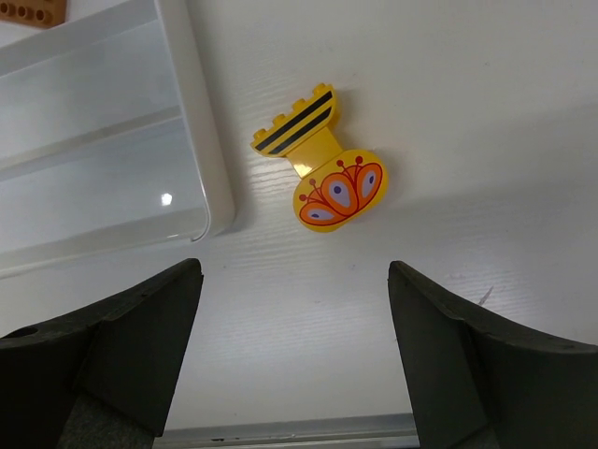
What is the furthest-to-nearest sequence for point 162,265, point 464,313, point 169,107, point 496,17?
1. point 162,265
2. point 169,107
3. point 496,17
4. point 464,313

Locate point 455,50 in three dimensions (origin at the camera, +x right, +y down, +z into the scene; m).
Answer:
(0.094, -0.109, 0.231)

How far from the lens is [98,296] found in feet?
1.034

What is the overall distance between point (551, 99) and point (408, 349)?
0.197 m

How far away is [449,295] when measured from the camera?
0.342ft

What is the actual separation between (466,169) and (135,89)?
0.246 meters

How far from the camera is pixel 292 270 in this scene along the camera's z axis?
10.86 inches

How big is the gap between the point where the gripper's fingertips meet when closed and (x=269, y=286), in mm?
138

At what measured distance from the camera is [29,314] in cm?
33.4

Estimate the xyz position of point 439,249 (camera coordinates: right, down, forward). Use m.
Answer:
(0.091, 0.019, 0.252)

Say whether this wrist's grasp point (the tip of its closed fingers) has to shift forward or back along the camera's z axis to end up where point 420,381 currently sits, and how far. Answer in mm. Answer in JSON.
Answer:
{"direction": "back", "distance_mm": 42}

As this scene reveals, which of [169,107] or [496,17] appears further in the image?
[169,107]

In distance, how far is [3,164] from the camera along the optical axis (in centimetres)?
31.0

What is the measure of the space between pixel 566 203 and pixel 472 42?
119 millimetres

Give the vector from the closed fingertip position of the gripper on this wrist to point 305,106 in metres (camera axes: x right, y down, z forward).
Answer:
(0.005, -0.090, 0.077)

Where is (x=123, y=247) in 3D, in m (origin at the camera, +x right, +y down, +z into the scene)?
(-0.150, 0.021, 0.298)

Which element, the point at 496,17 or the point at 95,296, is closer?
the point at 496,17

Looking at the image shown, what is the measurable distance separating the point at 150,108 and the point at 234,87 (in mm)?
68

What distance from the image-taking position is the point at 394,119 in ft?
0.803

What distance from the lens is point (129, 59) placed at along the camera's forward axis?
27.3cm

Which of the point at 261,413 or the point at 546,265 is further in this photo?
the point at 261,413

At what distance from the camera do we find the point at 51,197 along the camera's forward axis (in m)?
0.306

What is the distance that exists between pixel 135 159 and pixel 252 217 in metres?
0.104

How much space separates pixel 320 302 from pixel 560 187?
7.02 inches

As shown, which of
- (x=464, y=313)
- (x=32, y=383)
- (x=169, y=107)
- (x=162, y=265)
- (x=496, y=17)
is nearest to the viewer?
(x=32, y=383)

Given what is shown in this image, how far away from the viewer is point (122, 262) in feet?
0.998

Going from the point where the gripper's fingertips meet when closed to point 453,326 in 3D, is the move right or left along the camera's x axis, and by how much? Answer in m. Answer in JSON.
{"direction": "right", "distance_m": 0.039}
